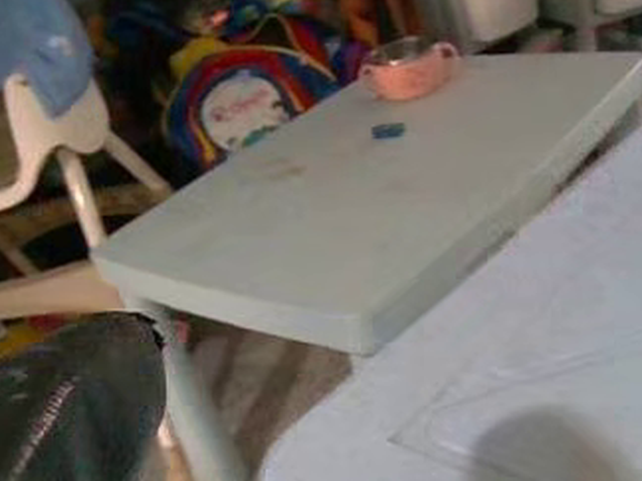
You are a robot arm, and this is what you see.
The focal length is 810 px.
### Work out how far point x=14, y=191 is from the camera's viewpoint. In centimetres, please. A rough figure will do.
About 126 centimetres.

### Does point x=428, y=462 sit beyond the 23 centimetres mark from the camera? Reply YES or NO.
NO.

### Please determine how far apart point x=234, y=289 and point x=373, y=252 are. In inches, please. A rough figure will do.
About 6 inches.

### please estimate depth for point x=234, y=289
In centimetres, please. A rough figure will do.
About 87 centimetres.

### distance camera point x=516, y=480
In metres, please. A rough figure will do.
About 0.16 metres.

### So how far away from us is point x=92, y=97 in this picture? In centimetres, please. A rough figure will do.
About 135 centimetres.

